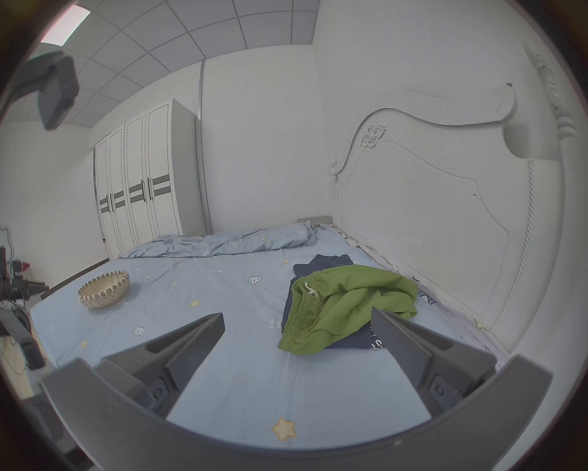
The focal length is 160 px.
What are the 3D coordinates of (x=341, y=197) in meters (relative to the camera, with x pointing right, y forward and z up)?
(0.369, 1.160, 0.291)

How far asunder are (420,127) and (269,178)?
1.657 m

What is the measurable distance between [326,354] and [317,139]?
2.008 m

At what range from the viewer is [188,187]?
1.550 m

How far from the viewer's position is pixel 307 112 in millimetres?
1609

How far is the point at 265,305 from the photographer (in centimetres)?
44.1

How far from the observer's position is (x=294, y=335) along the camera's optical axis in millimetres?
283

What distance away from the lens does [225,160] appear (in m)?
1.739

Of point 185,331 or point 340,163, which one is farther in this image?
point 340,163

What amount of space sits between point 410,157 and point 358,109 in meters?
0.479

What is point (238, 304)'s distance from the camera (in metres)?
0.451

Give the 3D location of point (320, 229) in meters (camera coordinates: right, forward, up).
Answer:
(0.213, 1.239, 0.046)

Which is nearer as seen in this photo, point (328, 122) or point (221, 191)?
point (328, 122)

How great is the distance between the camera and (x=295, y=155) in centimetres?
175.0

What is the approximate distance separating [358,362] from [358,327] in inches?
2.74

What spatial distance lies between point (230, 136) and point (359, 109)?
160.6cm

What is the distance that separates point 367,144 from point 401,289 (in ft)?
2.126

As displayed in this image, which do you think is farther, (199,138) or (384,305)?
(199,138)

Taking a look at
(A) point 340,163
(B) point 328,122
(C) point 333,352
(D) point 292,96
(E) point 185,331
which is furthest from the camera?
(D) point 292,96

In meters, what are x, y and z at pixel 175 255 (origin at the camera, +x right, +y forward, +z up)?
(-0.787, 0.903, -0.132)

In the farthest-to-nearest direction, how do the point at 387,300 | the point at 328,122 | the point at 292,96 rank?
the point at 292,96
the point at 328,122
the point at 387,300

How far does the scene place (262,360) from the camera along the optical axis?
0.870ft

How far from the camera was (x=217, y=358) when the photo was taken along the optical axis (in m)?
0.262
